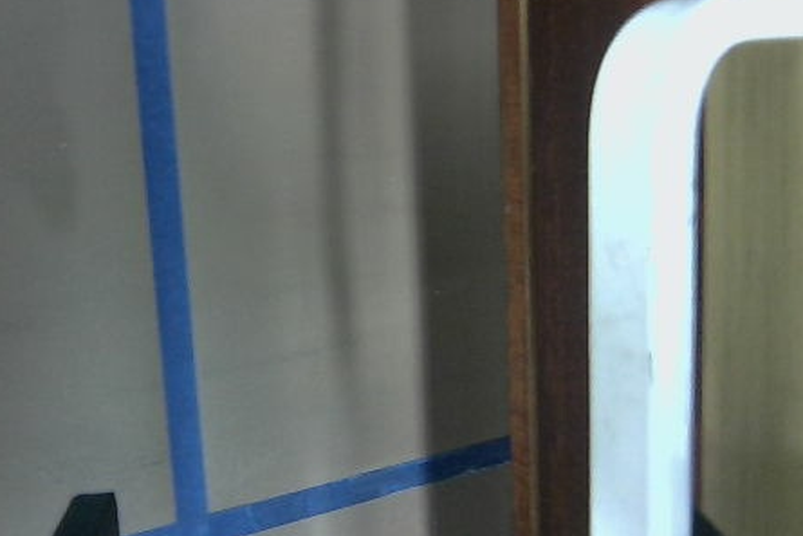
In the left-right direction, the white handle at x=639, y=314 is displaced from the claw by 40 millimeters to the right.
